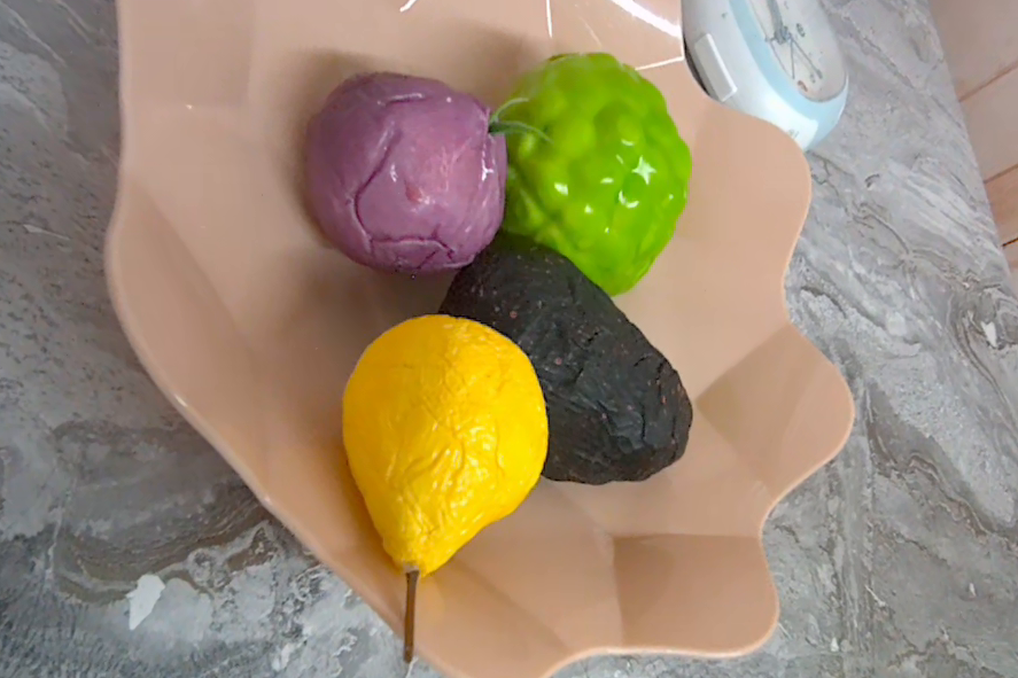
After rotating the frame by 180°, which direction from the small yellow fruit seen at 448,435, left or right, would you look to find the dark bumpy avocado?
Left

If you listed the objects in the order a Hebrew reader scans a line, which comes last, the dark bumpy avocado or the small yellow fruit seen at 448,435?
The small yellow fruit

With y pointing up, when moving the mouse from the dark bumpy avocado to the purple round fruit seen at 402,148, is the vertical offset positive or negative?
Positive

